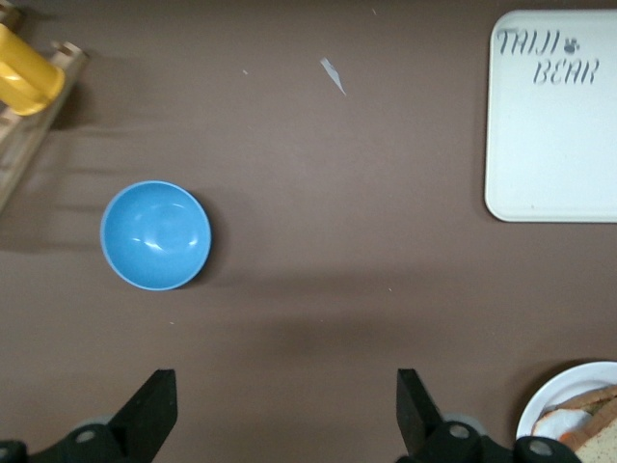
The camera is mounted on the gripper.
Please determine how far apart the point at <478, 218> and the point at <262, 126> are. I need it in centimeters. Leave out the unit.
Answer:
31.0
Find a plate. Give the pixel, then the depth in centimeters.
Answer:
<570, 394>, 49.2 cm
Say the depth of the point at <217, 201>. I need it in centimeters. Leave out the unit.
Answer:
49.9
